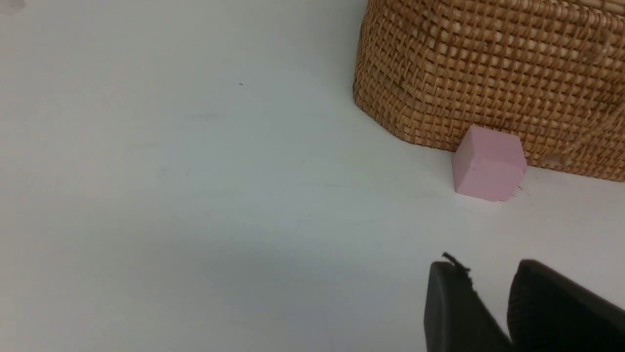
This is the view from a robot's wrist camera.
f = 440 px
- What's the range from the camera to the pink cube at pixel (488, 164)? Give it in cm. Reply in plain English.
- The camera is separated from the pink cube at pixel (488, 164) by 28.8cm.
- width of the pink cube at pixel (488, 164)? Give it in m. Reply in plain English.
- The width of the pink cube at pixel (488, 164) is 0.051m.
